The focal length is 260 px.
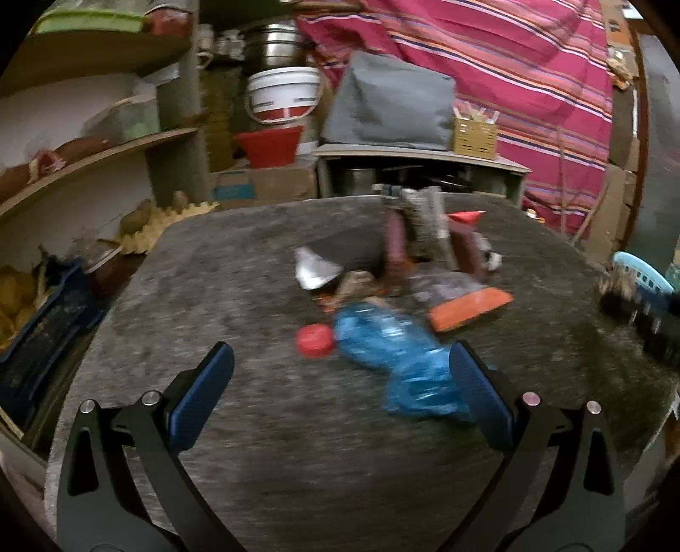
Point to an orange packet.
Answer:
[470, 307]

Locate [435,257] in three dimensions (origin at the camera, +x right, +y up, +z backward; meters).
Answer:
(0.099, 0.015, -0.259)

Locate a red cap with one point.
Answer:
[313,341]

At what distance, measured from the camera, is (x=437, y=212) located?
0.758 ft

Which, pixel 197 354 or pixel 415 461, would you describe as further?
pixel 197 354

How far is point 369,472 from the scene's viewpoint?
12.1 centimetres

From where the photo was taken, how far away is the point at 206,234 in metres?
0.392

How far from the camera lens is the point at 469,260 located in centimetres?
23.7

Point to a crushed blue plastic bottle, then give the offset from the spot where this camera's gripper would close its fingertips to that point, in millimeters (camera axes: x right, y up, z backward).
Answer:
(395, 361), offset (36, -22, -27)

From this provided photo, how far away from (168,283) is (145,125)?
20.62 inches

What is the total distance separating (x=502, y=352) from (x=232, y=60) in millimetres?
1306

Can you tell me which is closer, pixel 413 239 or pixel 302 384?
pixel 302 384

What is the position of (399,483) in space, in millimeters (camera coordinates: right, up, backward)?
(35, -124, -113)

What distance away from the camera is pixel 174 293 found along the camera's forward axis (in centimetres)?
27.1

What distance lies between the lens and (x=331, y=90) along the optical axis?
938 millimetres

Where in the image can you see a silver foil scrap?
(317,271)

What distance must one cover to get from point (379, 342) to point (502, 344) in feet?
0.398

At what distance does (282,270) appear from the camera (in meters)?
0.305

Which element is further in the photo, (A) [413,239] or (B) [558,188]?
(B) [558,188]

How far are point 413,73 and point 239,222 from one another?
0.789m

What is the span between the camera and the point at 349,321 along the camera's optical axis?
0.179 meters
